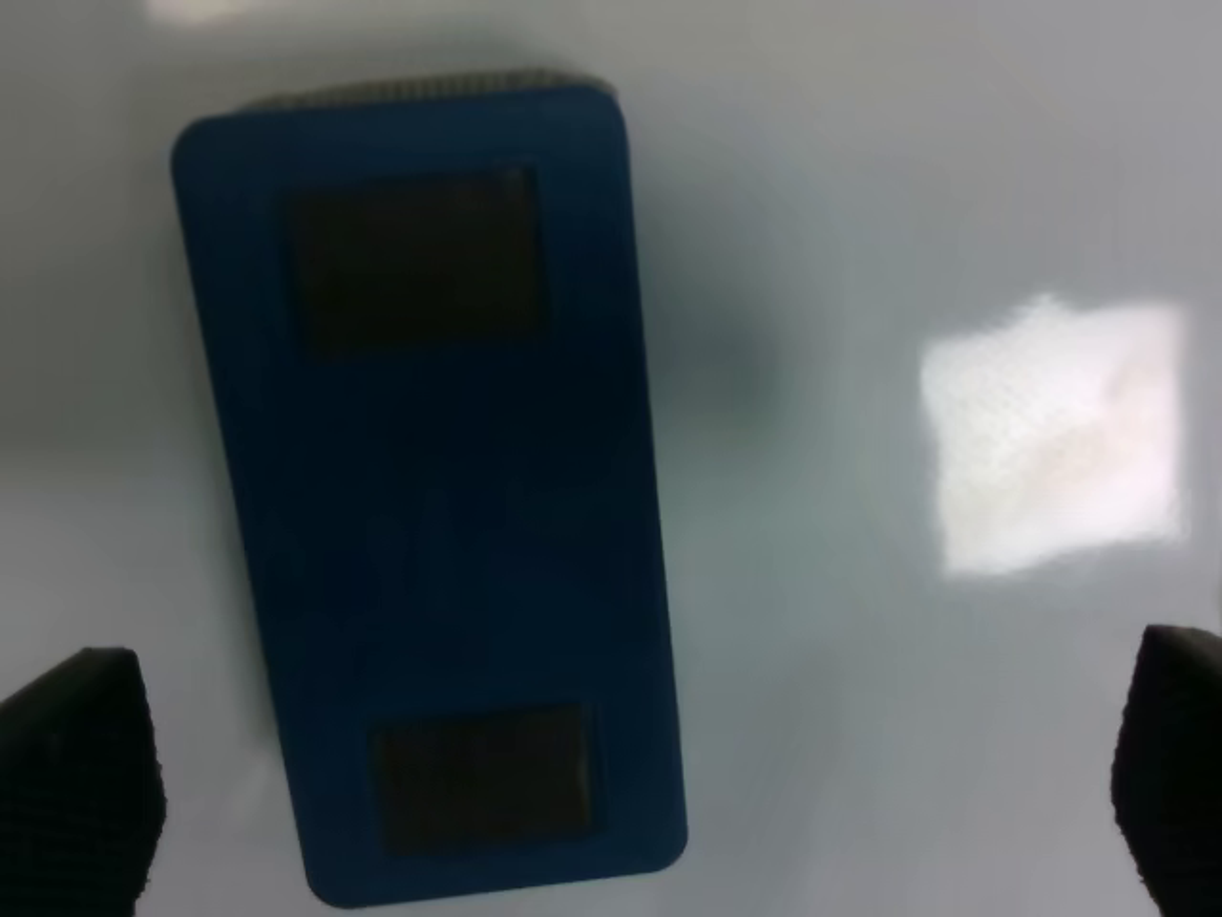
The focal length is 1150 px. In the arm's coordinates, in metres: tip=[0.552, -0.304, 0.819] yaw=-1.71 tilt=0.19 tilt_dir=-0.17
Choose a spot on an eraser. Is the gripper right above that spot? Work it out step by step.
Eraser: pixel (430, 518)
Where the gripper would land: (638, 630)
Gap right in the picture ≈ -0.028 m
Gap up in the picture ≈ 0.016 m
Picture right, in the arm's axes = (cos(yaw), sin(yaw)) = (cos(-1.71), sin(-1.71)) = (-0.139, -0.990)
Picture up, in the arm's axes = (-sin(yaw), cos(yaw)) = (0.990, -0.139)
Move = gap right · picture right + gap up · picture up = -0.028 · (-0.139, -0.990) + 0.016 · (0.990, -0.139) = (0.020, 0.025) m
Target = tip + move = (0.552, -0.304) + (0.020, 0.025) = (0.572, -0.279) m
Length of the move = √(0.020² + 0.025²) = 0.032 m
Lined up (within 0.02 m)? 0.032 ≥ 0.02, so no
